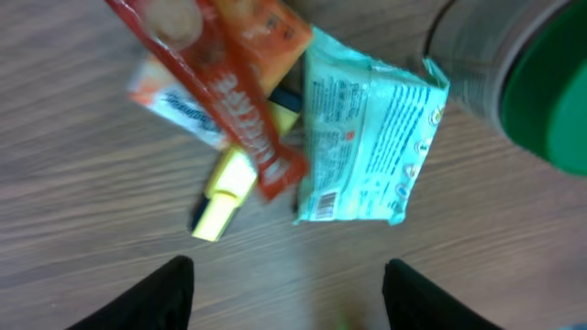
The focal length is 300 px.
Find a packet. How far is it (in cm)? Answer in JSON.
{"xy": [373, 108], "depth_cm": 14.8}
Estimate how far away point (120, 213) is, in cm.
19.8
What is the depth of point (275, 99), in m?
0.152
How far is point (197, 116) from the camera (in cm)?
13.4
